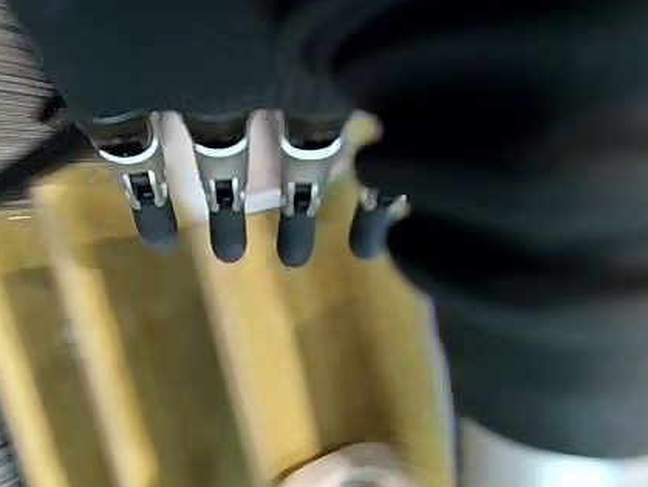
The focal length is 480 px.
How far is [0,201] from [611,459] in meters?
0.513

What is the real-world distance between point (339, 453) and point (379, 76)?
1.370 ft

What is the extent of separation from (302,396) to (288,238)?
31.4 centimetres

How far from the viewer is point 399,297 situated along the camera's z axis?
1.731 feet

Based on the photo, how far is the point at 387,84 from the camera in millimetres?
67

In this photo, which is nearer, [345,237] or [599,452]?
[599,452]

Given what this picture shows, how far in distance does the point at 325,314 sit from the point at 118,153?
1.344ft

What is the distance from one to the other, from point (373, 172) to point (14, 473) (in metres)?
0.755

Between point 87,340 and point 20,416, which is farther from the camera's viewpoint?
point 20,416

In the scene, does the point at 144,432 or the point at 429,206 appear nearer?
the point at 429,206

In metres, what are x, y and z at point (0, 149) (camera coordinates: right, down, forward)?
(-0.470, -0.135, 0.709)

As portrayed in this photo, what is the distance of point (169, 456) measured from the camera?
49.2 centimetres

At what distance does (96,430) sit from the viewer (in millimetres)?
611

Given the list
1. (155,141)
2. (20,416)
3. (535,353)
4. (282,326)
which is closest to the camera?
(535,353)

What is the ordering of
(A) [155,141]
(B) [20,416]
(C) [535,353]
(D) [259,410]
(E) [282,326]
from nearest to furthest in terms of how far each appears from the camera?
(C) [535,353]
(A) [155,141]
(D) [259,410]
(E) [282,326]
(B) [20,416]

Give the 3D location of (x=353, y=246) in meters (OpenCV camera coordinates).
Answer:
(0.009, 0.001, 0.157)

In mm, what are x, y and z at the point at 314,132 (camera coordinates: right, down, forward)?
(-2, -25, 118)

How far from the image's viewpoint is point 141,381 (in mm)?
486

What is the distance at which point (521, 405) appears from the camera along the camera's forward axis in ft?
0.214

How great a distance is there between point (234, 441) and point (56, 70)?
1.884 ft

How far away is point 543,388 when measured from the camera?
6.3 centimetres

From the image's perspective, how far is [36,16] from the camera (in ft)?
0.234

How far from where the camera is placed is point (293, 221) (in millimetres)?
158
